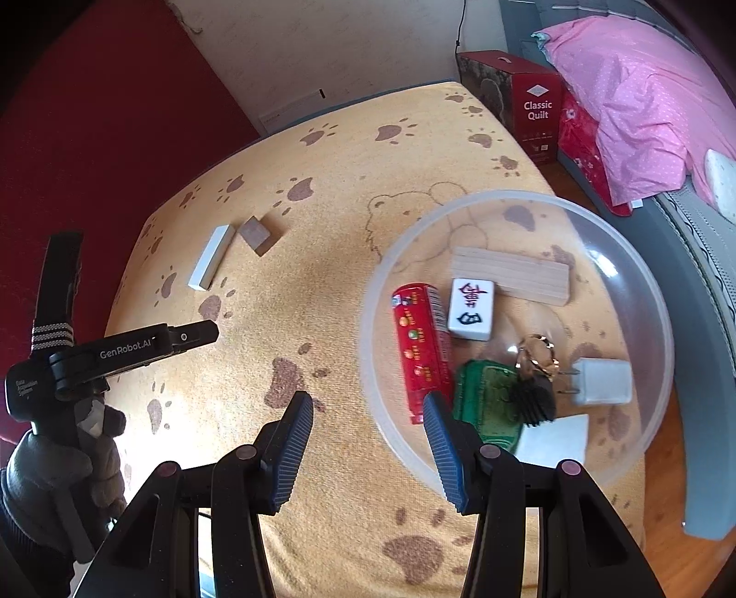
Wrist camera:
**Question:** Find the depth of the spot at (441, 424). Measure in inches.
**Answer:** about 3.7in

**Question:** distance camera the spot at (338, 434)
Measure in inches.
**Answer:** about 7.7in

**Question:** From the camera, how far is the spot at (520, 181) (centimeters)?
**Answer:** about 22.8cm

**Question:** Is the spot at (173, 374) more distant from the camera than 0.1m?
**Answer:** yes

